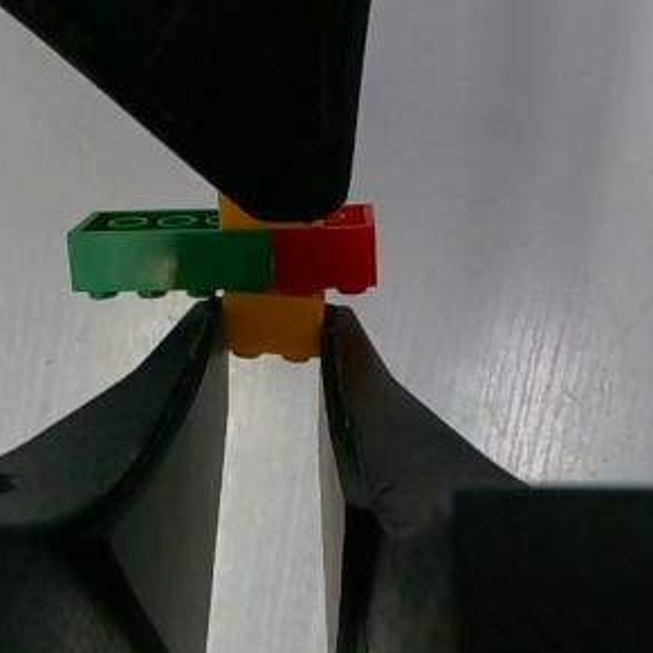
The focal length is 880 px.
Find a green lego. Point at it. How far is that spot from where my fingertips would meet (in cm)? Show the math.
Where the fingertips would meet: pixel (274, 321), depth ~ 14.9 cm
Green lego: pixel (144, 254), depth ~ 13.5 cm
Ahead = object depth - fingertip depth = 13.5 - 14.9 = -1.4 cm
Right of the fingertips ~ -1.9 cm
Down from the fingertips ~ -1.2 cm
Total distance = sqrt(ahead**2 + right**2 + down**2) = sqrt((-1.4)**2 + (-1.9)**2 + (-1.2)**2) = 2.6 cm
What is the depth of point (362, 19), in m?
0.097
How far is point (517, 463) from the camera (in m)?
0.256
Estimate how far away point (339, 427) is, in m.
0.095
